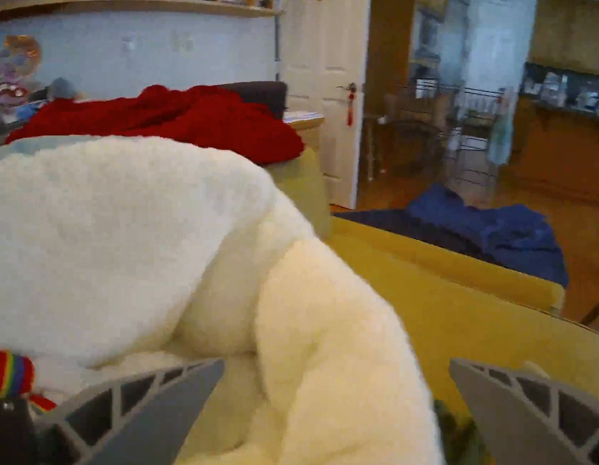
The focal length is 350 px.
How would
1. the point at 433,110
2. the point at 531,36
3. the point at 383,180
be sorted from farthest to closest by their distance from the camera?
1. the point at 531,36
2. the point at 383,180
3. the point at 433,110

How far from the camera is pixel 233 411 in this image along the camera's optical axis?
32.7 cm

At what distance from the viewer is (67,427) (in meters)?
0.062

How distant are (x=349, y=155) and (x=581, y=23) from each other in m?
4.291

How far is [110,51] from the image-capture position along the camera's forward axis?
5.845 feet

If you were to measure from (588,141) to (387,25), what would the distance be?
2.280 m

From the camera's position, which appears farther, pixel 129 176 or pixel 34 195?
pixel 129 176

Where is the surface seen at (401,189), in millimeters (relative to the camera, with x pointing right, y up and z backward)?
(974, 431, -3288)

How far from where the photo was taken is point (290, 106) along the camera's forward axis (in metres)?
2.778

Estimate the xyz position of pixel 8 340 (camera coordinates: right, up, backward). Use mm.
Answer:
(-200, -69, -212)

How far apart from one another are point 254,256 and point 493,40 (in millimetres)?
5451

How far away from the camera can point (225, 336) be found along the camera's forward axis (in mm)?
369

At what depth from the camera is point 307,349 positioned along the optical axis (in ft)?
0.904

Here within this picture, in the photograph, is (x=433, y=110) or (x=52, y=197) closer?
(x=52, y=197)

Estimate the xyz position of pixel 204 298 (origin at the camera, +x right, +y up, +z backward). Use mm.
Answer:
(-99, -66, -356)

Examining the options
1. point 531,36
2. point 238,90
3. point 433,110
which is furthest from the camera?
point 531,36

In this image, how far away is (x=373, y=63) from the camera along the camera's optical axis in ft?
11.183

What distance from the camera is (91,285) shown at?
25.4 centimetres

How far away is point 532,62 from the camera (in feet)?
14.569

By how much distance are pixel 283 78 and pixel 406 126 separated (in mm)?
1251

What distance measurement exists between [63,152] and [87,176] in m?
0.026

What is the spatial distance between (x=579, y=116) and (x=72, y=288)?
4123 millimetres

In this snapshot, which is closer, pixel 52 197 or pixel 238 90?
pixel 52 197
